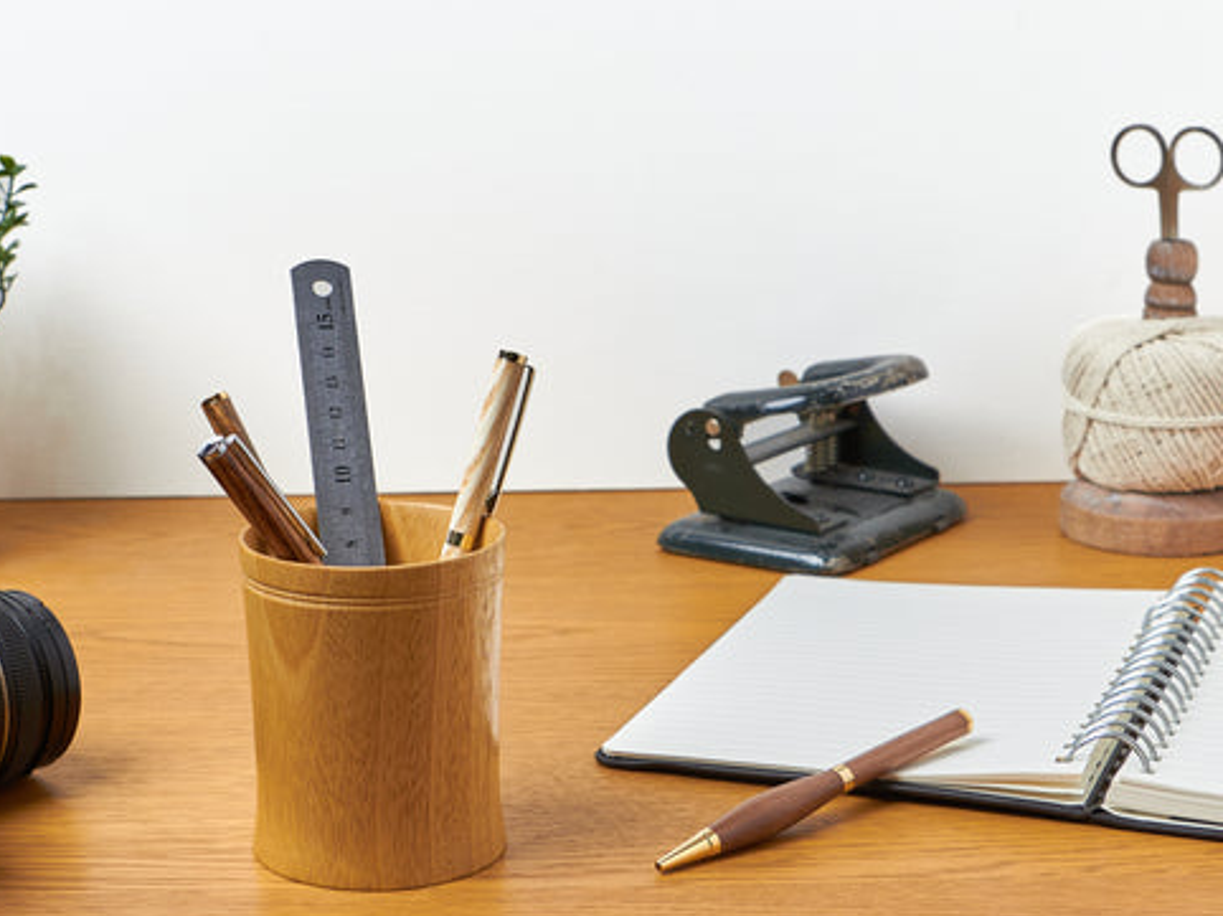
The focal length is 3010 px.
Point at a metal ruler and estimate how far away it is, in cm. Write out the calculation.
Location: (336, 414)
Opposite edges: (315, 260), (356, 564)
Apparent size = √((356 − 315)² + (564 − 260)²) = 307 px
Actual size ≈ 9.4 cm
Depth = focal length × actual size / apparent size = 3010 × 9.4 / 307 = 92.2 cm
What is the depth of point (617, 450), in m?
1.357
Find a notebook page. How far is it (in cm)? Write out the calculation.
Location: (894, 678)
Opposite edges: (605, 744), (1122, 653)
Apparent size = √((1122 − 605)² + (744 − 653)²) = 525 px
Actual size ≈ 18.1 cm
Depth = focal length × actual size / apparent size = 3010 × 18.1 / 525 = 103.8 cm
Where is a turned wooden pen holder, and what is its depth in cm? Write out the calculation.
Location: (379, 709)
Opposite edges: (369, 886), (389, 501)
Apparent size = √((389 − 369)² + (886 − 501)²) = 386 px
Actual size ≈ 11.3 cm
Depth = focal length × actual size / apparent size = 3010 × 11.3 / 386 = 88.1 cm
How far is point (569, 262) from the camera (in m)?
1.347
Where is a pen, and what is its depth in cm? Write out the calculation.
Location: (810, 792)
Opposite edges: (658, 866), (967, 719)
Apparent size = √((967 − 658)² + (866 − 719)²) = 342 px
Actual size ≈ 10.4 cm
Depth = focal length × actual size / apparent size = 3010 × 10.4 / 342 = 91.5 cm
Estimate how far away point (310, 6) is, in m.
1.332
